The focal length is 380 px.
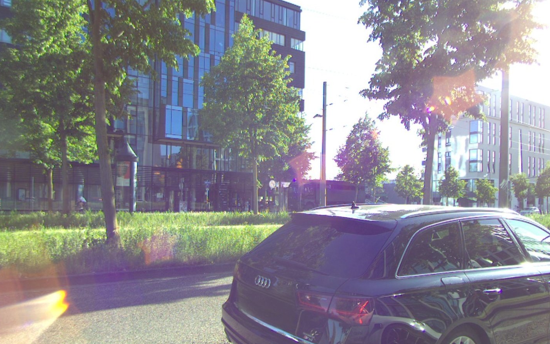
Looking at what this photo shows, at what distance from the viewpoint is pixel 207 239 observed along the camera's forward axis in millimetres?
8088

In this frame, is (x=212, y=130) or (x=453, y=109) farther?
(x=212, y=130)

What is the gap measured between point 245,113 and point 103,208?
532 inches

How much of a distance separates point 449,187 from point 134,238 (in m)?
51.9

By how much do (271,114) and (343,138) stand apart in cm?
2246

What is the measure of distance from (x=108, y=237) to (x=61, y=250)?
2.91ft

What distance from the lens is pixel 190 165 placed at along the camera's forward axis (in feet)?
152

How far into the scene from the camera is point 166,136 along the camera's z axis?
43.3m

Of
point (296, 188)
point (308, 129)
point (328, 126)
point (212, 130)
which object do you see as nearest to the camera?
point (212, 130)

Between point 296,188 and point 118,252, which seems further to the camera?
point 296,188

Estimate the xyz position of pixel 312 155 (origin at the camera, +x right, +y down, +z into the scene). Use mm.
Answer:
(3542, -1481, 36895)

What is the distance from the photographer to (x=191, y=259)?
24.0ft

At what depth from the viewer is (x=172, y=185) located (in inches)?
1751

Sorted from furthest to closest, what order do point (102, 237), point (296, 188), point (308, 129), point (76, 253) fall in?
1. point (296, 188)
2. point (308, 129)
3. point (102, 237)
4. point (76, 253)

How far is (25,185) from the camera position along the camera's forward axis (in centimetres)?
3681

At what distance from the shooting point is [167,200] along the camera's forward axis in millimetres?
44507

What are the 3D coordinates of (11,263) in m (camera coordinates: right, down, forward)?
(-4.22, 1.40, 5.83)

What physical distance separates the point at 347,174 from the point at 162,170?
25233 millimetres

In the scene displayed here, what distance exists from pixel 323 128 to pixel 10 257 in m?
21.2

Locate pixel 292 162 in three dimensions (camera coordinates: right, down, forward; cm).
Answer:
(161, -83, 3529)

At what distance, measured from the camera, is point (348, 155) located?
4191cm

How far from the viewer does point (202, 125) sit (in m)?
20.8

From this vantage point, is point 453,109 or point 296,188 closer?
point 453,109
